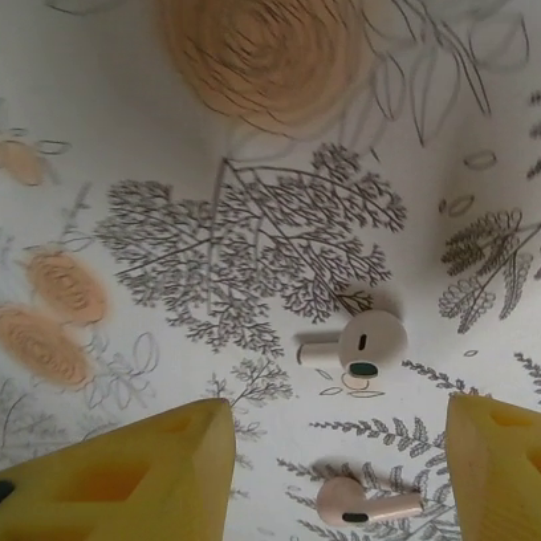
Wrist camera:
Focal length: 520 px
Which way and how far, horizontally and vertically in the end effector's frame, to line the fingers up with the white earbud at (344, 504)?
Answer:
Right by 0.002m / down by 0.071m.
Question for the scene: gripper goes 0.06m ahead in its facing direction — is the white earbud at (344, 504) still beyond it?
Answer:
Nope.
